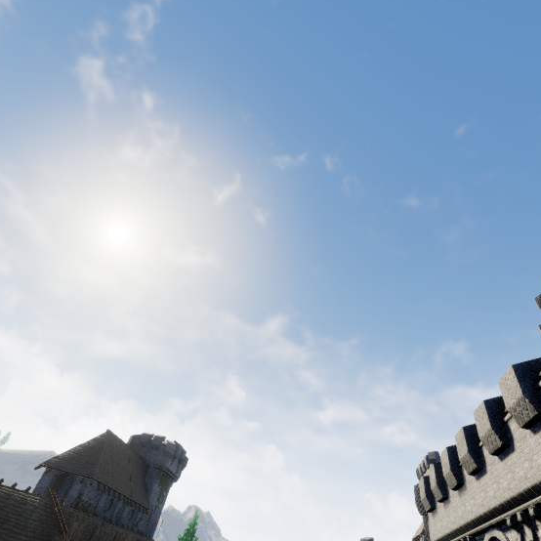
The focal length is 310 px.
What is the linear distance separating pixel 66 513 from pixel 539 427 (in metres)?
35.2

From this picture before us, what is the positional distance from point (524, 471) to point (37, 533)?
31725mm

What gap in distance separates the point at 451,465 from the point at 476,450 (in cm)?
301

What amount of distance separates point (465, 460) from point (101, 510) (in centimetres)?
3727

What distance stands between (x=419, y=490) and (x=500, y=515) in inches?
470

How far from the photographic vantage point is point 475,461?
49.6 ft

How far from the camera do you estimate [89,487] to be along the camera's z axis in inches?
1226

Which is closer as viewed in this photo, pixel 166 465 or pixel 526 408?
pixel 526 408

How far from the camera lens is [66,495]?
30517 millimetres

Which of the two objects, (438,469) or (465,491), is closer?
(465,491)

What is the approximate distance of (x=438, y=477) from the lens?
777 inches

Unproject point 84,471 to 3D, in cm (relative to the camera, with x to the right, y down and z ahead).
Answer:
(-1999, 2147, 3180)

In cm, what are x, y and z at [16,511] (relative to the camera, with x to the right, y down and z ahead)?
(-1985, 1874, 2280)

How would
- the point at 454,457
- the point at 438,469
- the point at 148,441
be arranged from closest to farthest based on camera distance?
the point at 454,457 < the point at 438,469 < the point at 148,441

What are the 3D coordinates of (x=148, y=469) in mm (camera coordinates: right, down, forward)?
(-18414, 29812, 45131)

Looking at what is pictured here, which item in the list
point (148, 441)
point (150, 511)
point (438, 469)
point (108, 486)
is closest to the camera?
point (438, 469)

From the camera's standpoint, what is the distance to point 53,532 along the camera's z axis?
78.7ft

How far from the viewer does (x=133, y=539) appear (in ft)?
118

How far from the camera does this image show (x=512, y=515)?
498 inches

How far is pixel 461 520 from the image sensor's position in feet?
55.6

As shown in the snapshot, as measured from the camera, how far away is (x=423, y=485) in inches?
869

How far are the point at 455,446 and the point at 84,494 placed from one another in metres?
34.6

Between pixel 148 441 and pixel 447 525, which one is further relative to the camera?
pixel 148 441
